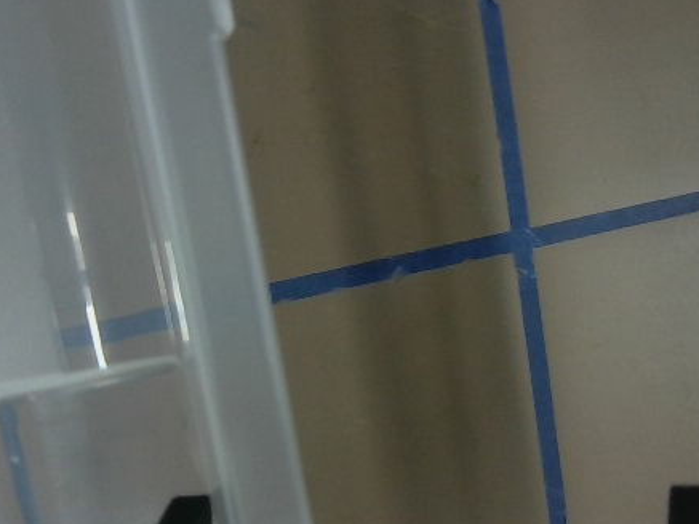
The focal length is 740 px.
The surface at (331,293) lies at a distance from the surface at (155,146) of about 10 cm.
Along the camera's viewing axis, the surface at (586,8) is 34 cm out.
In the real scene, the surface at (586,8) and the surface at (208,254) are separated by 21 cm, point to point.
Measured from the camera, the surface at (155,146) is 31 cm away.
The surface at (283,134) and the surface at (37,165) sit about 10 cm from each other.
